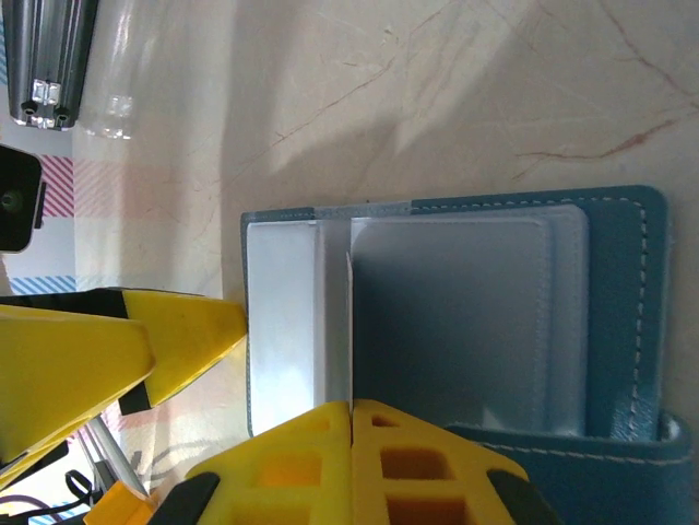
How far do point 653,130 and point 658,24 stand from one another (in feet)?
0.063

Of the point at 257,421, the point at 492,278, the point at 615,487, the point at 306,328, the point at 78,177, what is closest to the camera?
the point at 615,487

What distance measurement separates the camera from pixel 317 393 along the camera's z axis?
143 mm

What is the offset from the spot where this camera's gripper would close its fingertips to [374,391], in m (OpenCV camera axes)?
(0.007, 0.001, 0.030)

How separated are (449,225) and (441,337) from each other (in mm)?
27

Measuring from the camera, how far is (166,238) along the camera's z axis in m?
0.288

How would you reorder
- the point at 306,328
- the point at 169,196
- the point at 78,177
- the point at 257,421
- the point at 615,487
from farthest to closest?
the point at 78,177, the point at 169,196, the point at 257,421, the point at 306,328, the point at 615,487

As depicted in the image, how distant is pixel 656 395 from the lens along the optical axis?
0.075 metres

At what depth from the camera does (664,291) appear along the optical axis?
0.075 meters

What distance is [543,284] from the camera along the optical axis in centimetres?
8.8

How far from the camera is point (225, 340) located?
19.9cm

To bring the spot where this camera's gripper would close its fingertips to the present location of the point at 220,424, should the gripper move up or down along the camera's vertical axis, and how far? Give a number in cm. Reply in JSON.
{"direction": "down", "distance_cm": 5.2}

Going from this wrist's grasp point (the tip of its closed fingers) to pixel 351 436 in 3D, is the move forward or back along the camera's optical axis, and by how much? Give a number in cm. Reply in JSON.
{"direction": "back", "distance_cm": 1.9}

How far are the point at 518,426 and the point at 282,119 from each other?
0.140 meters

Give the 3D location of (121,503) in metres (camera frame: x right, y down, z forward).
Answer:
(-0.167, 0.179, 0.318)

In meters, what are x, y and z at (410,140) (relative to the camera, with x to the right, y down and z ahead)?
(0.019, -0.036, 0.124)

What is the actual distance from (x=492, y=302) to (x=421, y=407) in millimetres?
35

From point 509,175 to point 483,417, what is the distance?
5.7cm

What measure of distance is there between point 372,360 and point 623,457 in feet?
0.213

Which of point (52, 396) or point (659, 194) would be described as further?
point (52, 396)

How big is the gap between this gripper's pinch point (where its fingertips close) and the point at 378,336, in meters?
0.034

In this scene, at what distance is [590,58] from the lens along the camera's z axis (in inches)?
3.41

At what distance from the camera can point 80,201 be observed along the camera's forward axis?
53.8 centimetres

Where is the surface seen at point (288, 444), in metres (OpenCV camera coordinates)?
(-0.009, 0.030, 0.072)

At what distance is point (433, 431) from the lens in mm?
75

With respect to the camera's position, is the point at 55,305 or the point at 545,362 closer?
the point at 545,362

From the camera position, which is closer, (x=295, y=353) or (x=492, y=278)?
(x=492, y=278)
